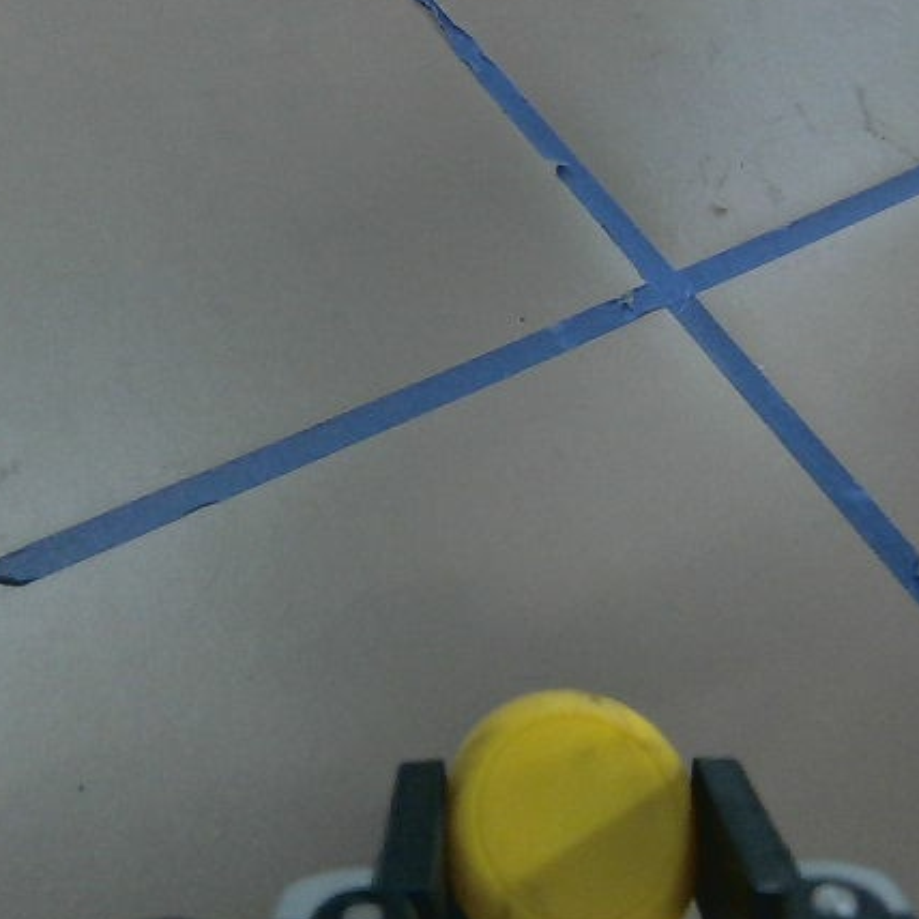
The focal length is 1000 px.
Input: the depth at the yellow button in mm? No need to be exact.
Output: 142
